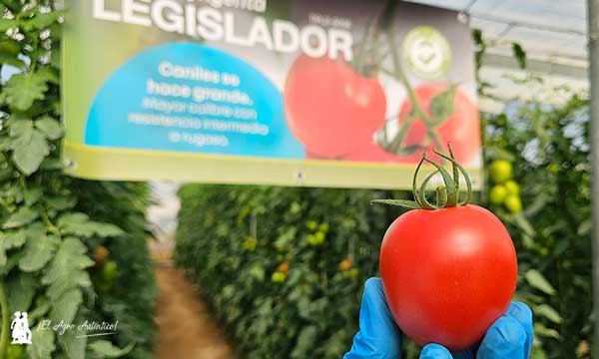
longest extent of the tomato calyx: 5.3 centimetres
the tomato held in hand @ (447, 268) real-world length: 9.8 centimetres
range to the tomato calyx: 45.7 centimetres
the tomato held in hand @ (447, 268) aperture needed: 6.8 centimetres
the tomato held in hand @ (447, 268) depth estimate: 42.7 centimetres
